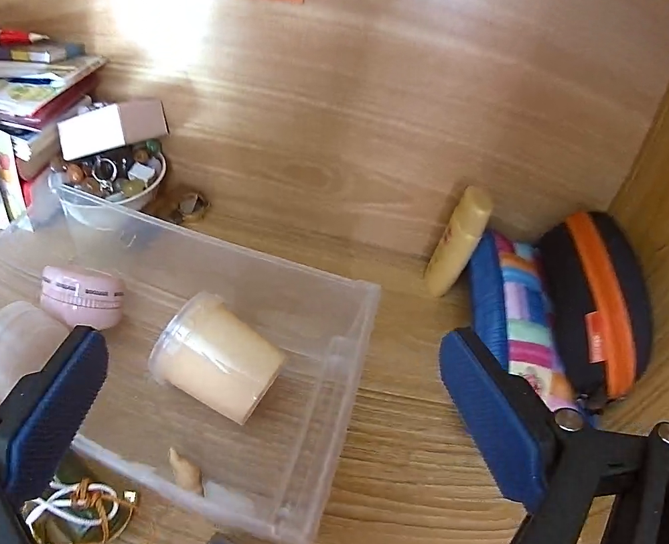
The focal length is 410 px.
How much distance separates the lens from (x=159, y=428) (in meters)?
0.240

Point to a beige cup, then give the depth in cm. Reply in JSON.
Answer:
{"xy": [217, 363], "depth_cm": 22.2}

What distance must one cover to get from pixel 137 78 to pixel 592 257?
16.15 inches

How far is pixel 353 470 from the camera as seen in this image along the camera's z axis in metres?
0.254

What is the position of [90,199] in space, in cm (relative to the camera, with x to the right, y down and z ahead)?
(-17.8, -5.0, 26.3)

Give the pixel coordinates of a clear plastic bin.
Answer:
[345, 349]

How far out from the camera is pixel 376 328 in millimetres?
341

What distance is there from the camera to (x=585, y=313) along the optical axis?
0.250 m

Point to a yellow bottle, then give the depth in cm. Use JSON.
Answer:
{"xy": [459, 242], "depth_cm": 33.1}

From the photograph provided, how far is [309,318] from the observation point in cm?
29.3

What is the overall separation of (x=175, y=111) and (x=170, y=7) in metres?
0.099

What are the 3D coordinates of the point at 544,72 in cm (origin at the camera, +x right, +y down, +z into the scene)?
(17.3, -14.8, 26.9)

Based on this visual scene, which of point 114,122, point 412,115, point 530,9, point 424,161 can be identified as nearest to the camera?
point 530,9

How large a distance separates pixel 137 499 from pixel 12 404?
0.609 feet

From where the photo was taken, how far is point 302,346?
307mm

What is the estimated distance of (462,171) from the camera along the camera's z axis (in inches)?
13.52

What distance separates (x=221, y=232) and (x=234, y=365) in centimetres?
18.5

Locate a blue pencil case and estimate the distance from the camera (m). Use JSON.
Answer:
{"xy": [513, 310], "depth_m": 0.290}

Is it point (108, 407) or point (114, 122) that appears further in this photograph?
point (114, 122)

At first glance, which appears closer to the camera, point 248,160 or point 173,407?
point 173,407

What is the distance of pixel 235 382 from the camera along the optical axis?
0.728ft
